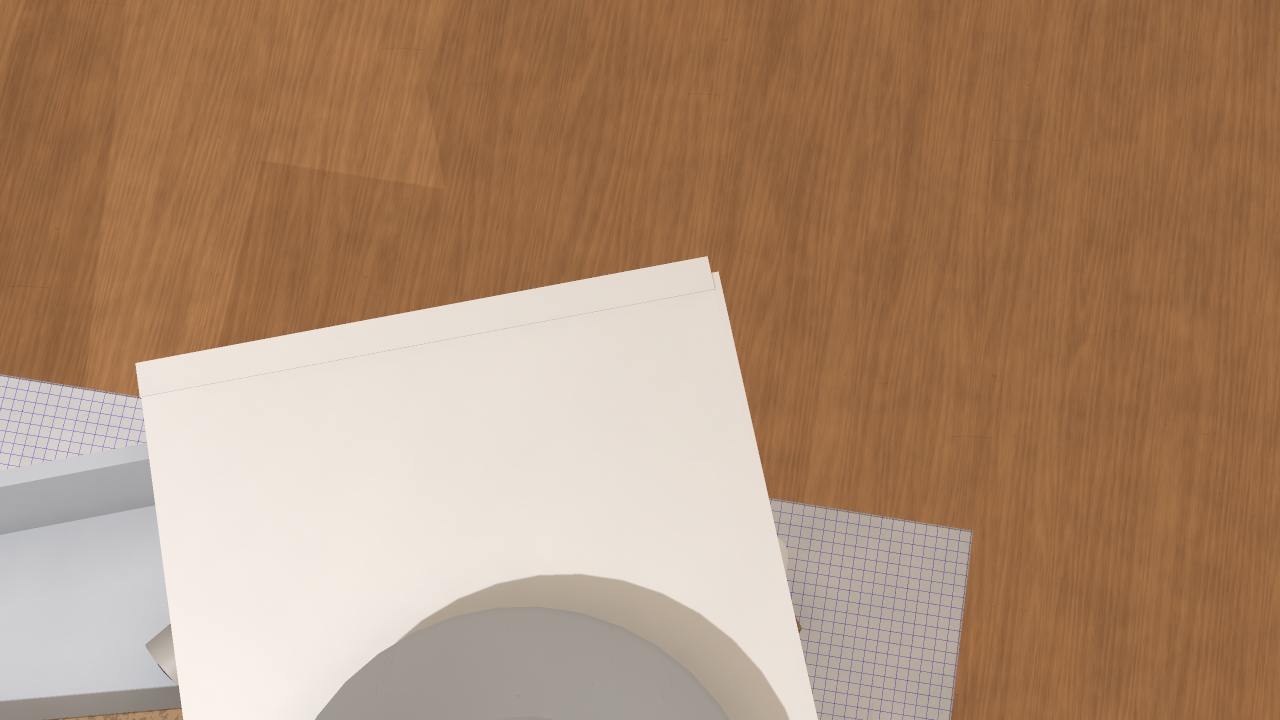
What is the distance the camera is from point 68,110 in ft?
7.430

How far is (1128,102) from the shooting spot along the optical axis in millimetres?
2270

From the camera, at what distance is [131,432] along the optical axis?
4.733 feet

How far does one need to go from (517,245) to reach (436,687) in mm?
1401

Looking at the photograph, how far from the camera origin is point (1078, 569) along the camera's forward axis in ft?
6.936

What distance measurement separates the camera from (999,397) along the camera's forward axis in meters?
2.169

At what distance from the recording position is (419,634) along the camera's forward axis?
0.841 metres

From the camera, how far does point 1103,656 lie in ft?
6.848

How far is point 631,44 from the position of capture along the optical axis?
2.290 meters

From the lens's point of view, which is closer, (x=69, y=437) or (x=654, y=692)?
(x=654, y=692)

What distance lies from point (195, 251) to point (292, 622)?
4.641 ft

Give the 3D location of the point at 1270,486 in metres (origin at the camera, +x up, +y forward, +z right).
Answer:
(-0.139, 2.141, 0.691)

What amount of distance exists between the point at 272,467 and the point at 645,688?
19.8 cm

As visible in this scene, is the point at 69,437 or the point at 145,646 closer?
the point at 145,646

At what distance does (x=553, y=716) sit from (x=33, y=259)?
60.35 inches

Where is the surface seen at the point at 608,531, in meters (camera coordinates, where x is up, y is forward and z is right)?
(-0.077, 0.878, -0.014)

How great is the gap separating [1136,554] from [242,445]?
4.708 feet

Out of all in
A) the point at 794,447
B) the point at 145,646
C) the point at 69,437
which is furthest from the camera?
the point at 794,447

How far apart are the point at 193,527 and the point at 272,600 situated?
0.050 meters

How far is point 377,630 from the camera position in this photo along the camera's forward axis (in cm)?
86.5

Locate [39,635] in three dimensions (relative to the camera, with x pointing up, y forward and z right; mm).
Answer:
(-140, 991, -304)

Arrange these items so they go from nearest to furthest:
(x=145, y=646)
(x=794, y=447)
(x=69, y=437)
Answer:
(x=145, y=646)
(x=69, y=437)
(x=794, y=447)

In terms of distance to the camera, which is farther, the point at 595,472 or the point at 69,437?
the point at 69,437
